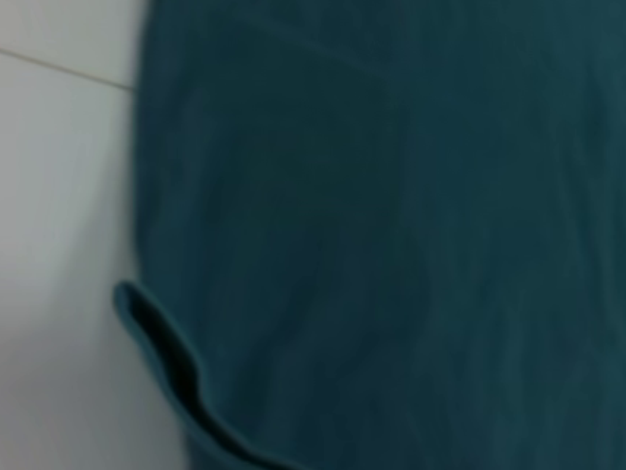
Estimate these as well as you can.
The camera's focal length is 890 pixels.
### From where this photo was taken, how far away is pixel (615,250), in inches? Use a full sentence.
The camera's distance to pixel (615,250) comes out to 19.0 inches.

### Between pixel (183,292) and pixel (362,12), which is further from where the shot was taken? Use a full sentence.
Of pixel (362,12) and pixel (183,292), the one farther from the camera is pixel (362,12).

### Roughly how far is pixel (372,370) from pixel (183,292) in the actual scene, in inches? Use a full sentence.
The estimated distance from pixel (183,292) to pixel (372,370) is 3.3 inches.

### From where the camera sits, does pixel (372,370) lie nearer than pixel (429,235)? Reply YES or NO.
YES

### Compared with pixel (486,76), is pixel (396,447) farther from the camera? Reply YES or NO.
NO

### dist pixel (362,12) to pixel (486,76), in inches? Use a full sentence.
Going straight from pixel (362,12) to pixel (486,76) covers 3.3 inches.

